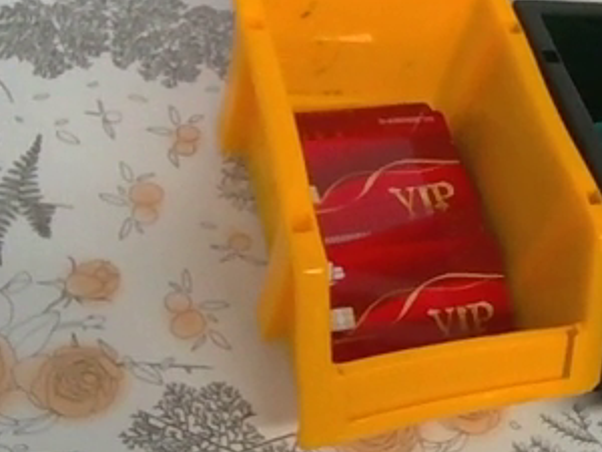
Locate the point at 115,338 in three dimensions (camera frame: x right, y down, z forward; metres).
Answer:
(-0.065, 0.040, 0.338)

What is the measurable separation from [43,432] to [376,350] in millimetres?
118

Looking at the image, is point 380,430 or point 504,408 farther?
point 504,408

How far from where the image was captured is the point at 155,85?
16.04 inches

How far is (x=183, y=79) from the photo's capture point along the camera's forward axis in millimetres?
412

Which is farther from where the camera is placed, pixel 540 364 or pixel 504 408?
pixel 504 408

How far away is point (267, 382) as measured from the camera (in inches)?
13.33

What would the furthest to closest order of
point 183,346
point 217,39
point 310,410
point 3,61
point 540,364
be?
point 217,39 > point 3,61 > point 183,346 > point 540,364 > point 310,410

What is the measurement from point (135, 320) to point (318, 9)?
141mm

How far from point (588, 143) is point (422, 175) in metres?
0.08

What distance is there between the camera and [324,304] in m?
0.28

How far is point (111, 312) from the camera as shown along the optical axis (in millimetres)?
344

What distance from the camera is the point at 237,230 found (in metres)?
0.37

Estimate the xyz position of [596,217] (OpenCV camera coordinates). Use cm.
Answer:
(10.9, -0.3, 30.9)

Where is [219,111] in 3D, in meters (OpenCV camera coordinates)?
(-0.035, -0.052, 0.406)

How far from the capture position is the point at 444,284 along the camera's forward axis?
1.170 feet

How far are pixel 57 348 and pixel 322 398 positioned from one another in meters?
0.10

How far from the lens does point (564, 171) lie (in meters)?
0.32

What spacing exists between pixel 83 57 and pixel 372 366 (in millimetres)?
203

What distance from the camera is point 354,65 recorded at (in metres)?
0.38

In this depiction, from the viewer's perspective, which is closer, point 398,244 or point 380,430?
point 380,430

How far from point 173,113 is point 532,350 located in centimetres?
18.9

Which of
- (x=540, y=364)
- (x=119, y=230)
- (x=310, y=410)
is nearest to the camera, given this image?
(x=310, y=410)
